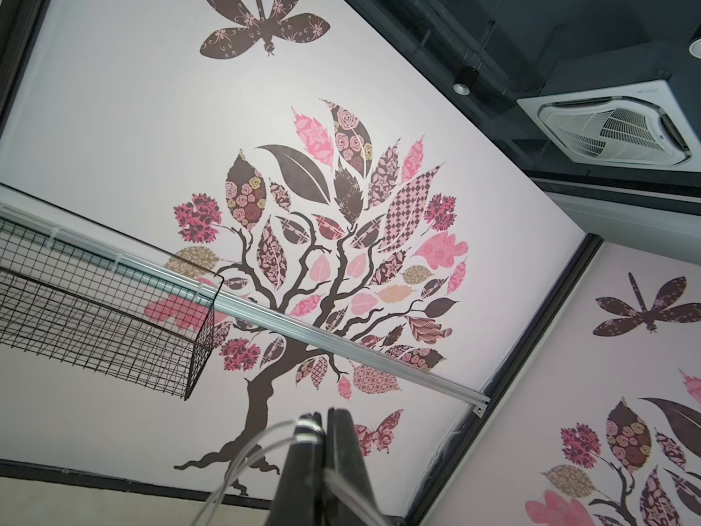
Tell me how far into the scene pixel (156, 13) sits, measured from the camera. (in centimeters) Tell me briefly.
From the lens, pixel (156, 13) is about 41.4 centimeters away.
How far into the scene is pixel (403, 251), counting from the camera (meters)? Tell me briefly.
The depth of pixel (403, 251) is 0.737 meters.
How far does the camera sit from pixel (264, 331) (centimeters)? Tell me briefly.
The camera sees pixel (264, 331) at a depth of 66.5 centimeters.
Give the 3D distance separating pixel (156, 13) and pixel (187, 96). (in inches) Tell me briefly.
The 3D distance between pixel (156, 13) and pixel (187, 96) comes to 4.1 inches.
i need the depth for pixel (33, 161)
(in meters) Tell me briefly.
The range from the camera to pixel (33, 161) is 0.410 meters.
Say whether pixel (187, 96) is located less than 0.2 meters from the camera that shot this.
No.
